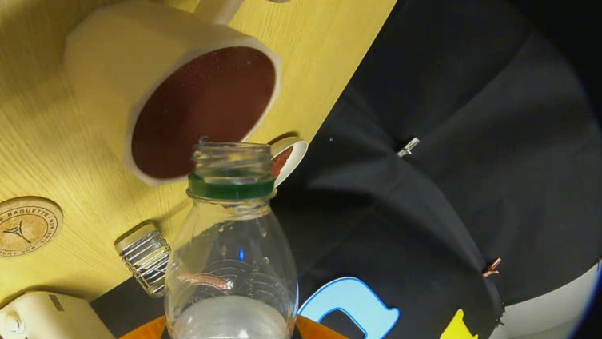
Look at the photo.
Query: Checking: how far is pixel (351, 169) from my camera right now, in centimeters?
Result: 96.1
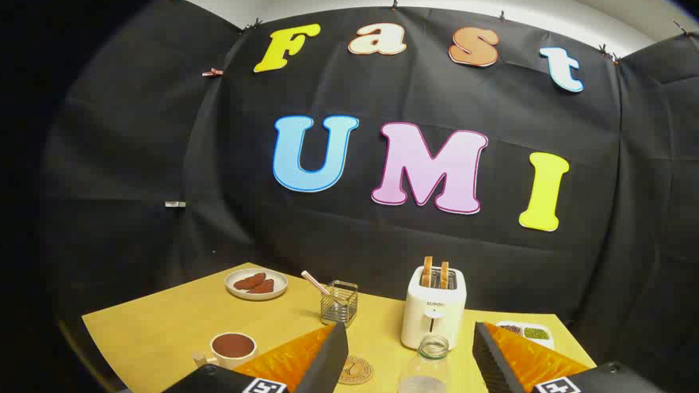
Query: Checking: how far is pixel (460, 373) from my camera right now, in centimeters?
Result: 35.4
